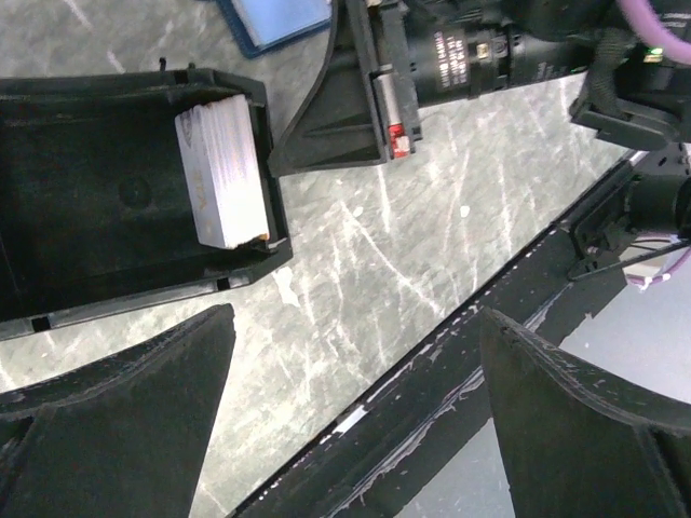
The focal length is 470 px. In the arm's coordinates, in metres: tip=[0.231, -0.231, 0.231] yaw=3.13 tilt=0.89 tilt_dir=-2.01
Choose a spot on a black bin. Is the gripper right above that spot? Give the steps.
Black bin: pixel (59, 236)
Spot straight below the gripper: (254, 269)
Offset right in the picture ~ -0.107 m
Offset up in the picture ~ 0.018 m
Picture right, in the arm's axes = (cos(yaw), sin(yaw)) = (cos(3.13), sin(3.13)) = (-1.000, 0.012)
Picture up, in the arm's axes = (-sin(yaw), cos(yaw)) = (-0.012, -1.000)
Move = offset right * picture right + offset up * picture up = -0.107 * (-1.000, 0.012) + 0.018 * (-0.012, -1.000) = (0.107, -0.019) m
Goal = tip + move = (0.231, -0.231) + (0.107, -0.019) = (0.338, -0.250) m
Distance to move = sqrt(0.107**2 + (-0.019)**2) = 0.109 m
Lined up (within 0.02 m)? 0.109 >= 0.02, so no
